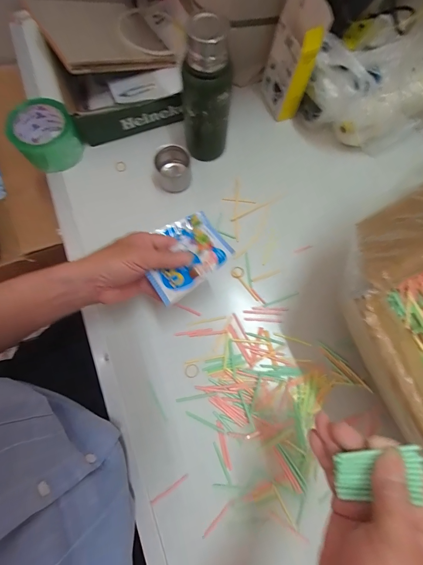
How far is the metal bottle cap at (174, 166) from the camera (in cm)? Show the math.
Edge pixels: (172, 144), (172, 193)
Actual size ~ 8.2 cm
Size in the image = 193 - 144 = 49 px
Focal length ~ 280 px
Depth = focal length * actual size / size in the image = 280 * 8.2 / 49 = 46.9 cm
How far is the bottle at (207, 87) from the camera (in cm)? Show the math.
Edge pixels: (207, 12), (207, 161)
Actual size ~ 23.0 cm
Size in the image = 161 - 12 = 149 px
Depth = focal length * actual size / size in the image = 280 * 23.0 / 149 = 43.2 cm
